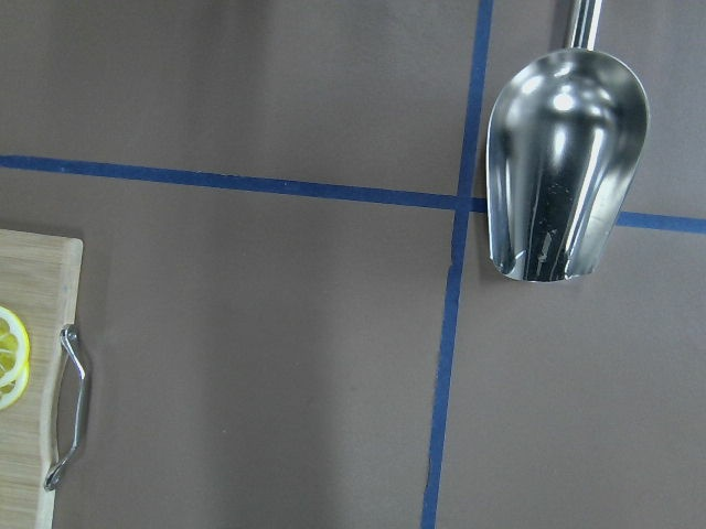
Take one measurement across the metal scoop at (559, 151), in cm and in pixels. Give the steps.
Actual size ~ 15.2 cm
Edges: (519, 279), (593, 47)
Size in pixels = sqrt((593 - 519)**2 + (279 - 47)**2) = 244 px
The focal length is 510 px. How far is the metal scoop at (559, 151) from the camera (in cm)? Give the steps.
Depth = focal length * actual size / size in pixels = 510 * 15.2 / 244 = 31.8 cm
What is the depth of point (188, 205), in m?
0.362
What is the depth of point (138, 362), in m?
0.364
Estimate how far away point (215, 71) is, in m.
0.361
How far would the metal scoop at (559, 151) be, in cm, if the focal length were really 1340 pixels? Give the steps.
Depth = focal length * actual size / size in pixels = 1340 * 15.2 / 244 = 83.5 cm
